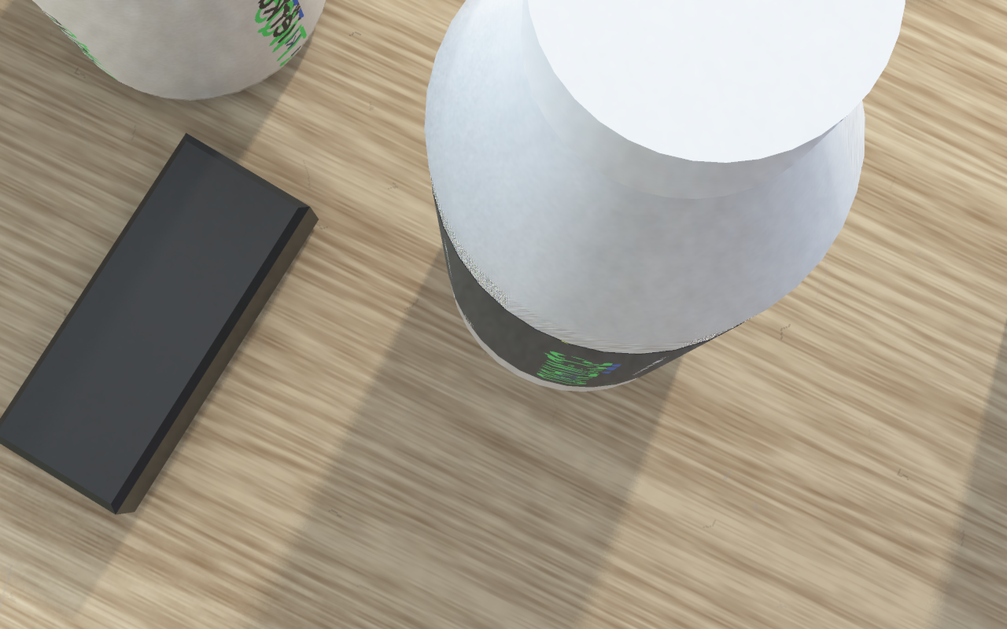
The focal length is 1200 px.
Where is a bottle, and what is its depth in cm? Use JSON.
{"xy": [642, 169], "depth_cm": 9.8}
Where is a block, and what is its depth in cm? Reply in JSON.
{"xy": [156, 326], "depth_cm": 21.2}
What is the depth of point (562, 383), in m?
0.207
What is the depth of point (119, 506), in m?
0.209
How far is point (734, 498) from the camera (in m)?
0.224
